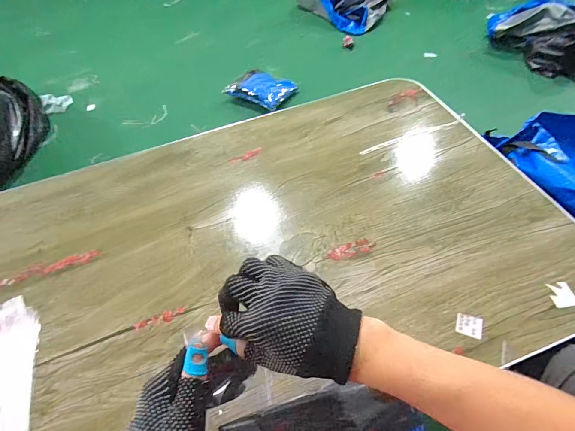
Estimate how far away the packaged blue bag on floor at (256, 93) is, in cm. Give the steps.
Opposite edges: (223, 92), (298, 88)
Real span ≈ 33.2 cm
Span in the image = sqrt((298 - 223)^2 + (92 - 88)^2) = 75 px
Focal length ≈ 340 px
Distance from the camera = focal length * real span / span in the image = 340 * 33.2 / 75 = 150.5 cm
